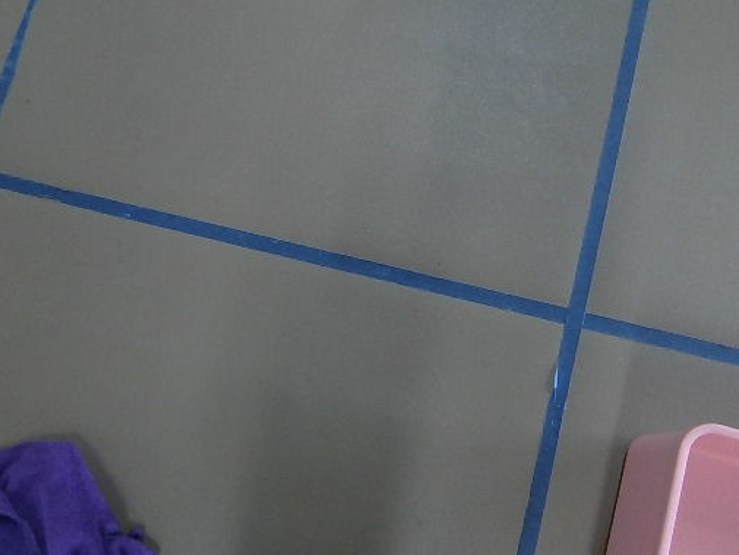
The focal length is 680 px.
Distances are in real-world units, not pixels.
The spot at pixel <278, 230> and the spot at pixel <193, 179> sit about 7 centimetres from each other.
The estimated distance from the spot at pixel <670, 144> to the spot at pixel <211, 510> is 36 centimetres.
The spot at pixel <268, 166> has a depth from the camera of 44 centimetres.
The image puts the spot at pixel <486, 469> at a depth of 39 centimetres.
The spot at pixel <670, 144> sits 42 centimetres from the camera.
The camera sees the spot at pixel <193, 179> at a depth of 44 centimetres.
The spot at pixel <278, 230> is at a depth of 43 centimetres.
